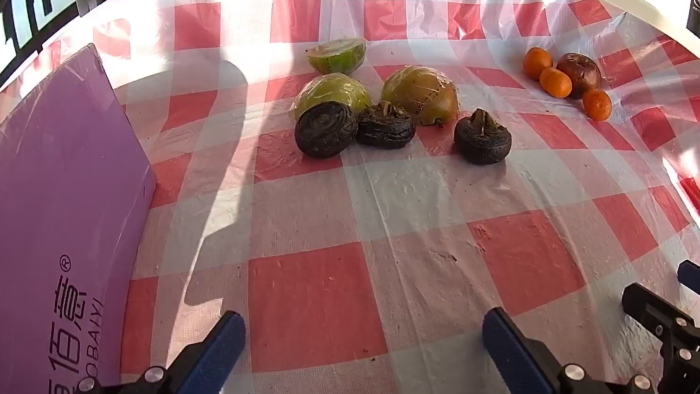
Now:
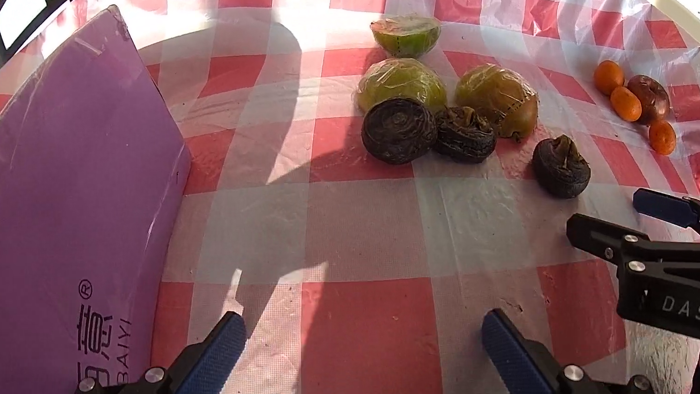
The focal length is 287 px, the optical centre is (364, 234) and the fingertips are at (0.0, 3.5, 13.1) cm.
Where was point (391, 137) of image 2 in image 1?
[318, 134]
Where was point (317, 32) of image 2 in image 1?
[260, 65]
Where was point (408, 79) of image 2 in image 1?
[333, 88]
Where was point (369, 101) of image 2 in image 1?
[302, 113]
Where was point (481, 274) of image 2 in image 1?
[410, 234]
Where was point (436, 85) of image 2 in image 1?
[360, 91]
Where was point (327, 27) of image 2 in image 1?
[269, 60]
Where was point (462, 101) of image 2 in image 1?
[386, 102]
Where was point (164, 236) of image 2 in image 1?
[133, 242]
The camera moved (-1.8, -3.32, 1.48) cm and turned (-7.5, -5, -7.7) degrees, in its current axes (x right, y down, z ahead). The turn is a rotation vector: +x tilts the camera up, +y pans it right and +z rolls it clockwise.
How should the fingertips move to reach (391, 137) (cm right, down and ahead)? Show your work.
Same point in image 1: (318, 134)
Lens distortion: small
Without the rotation = (318, 134) rotated by (7.5, 5, 7.7) degrees = (358, 87)
Shift in y = 87 - 137 = -50 px
Pixels from centre = 87 - 234 = -147 px
Depth = (focal length × move down - pixels from centre × move ahead) / shift = (287 × (-3.32) - (-147) × 1.48) / (-50) = (-952.84 - (-217.56)) / (-50) = -735.28 / (-50) = 14.7 cm
Right of the camera ≈ 1.5 cm
Down from the camera ≈ -5.1 cm
From the fingertips = (right, down, depth) - fingertips = (1.5, -5.1, 14.7) - (0.0, 3.5, 13.1) = (1.5, -8.6, 1.6) cm
If I closed now, would that point be between the fingertips? no
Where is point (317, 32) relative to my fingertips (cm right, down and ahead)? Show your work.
Same point in image 1: (260, 65)
Lens distortion: too large to triangulate
Estimated depth ≈ 23.1 cm
Right of the camera ≈ -4.7 cm
Down from the camera ≈ -20.0 cm
From the fingertips = (right, down, depth) - fingertips = (-4.7, -20.0, 23.1) - (0.0, 3.5, 13.1) = (-4.7, -23.5, 10.0) cm
If I closed now, would that point be between the fingertips? no
